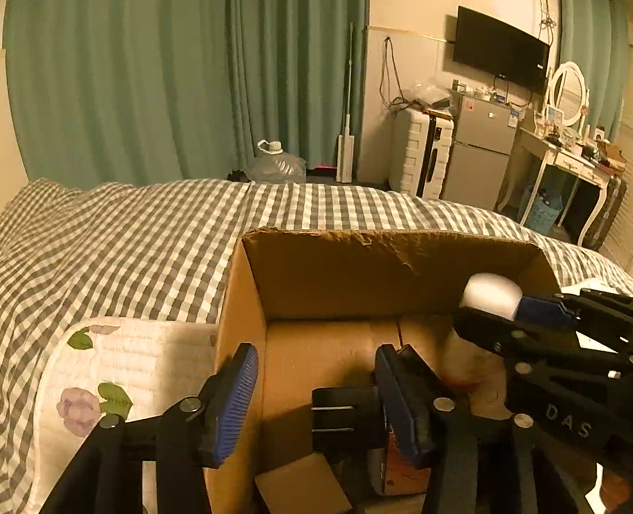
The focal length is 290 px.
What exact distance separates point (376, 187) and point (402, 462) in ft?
6.538

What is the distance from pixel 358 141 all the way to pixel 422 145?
0.590 meters

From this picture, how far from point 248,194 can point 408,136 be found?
4.349 ft

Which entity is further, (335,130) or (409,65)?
(335,130)

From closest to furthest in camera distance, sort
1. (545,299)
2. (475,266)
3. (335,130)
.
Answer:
(545,299), (475,266), (335,130)

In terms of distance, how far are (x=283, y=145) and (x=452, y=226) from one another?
1.906 metres

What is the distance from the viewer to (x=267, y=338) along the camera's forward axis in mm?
225

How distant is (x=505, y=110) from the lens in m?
1.216

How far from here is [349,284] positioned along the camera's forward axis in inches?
7.88

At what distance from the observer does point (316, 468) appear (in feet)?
0.475

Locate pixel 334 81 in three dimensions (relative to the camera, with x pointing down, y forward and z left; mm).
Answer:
(-1206, 1685, -121)

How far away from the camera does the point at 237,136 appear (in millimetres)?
1918

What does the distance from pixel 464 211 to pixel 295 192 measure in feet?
0.779

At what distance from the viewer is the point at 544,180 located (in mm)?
1571

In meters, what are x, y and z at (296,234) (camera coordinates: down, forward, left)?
(-0.013, 0.160, 0.011)

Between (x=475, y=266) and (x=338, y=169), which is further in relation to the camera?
(x=338, y=169)

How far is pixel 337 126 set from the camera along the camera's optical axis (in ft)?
6.167

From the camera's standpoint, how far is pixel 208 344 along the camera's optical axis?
21.8cm

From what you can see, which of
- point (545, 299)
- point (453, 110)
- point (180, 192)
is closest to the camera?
point (545, 299)

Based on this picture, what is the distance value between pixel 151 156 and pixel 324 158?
131.5cm

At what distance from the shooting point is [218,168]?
173.4 centimetres

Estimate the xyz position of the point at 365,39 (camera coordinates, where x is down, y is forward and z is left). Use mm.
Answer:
(-1419, 1429, -315)

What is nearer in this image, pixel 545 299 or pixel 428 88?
pixel 545 299
